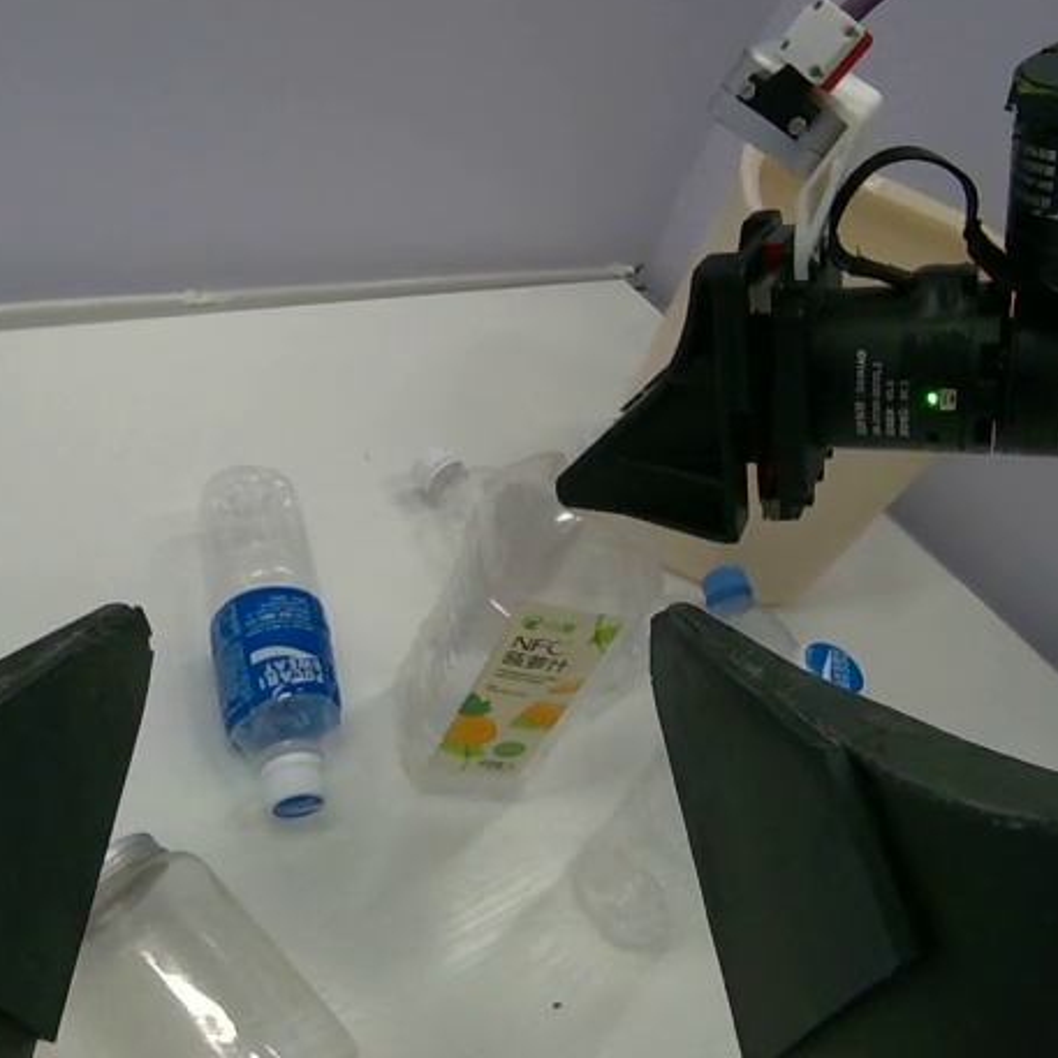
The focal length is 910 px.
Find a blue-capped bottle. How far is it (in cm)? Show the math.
Location: (272, 630)
Endpoints: (214, 651), (330, 632)
Span in the image = √((330 − 214)² + (651 − 632)²) = 118 px
True span ≈ 6.1 cm
Depth = focal length × true span ÷ span in the image = 910 × 6.1 ÷ 118 = 47.0 cm
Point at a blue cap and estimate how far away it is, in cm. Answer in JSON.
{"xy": [730, 589], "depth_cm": 63.2}
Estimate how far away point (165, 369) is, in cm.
67.9
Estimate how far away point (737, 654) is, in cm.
11.7
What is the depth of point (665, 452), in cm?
32.8
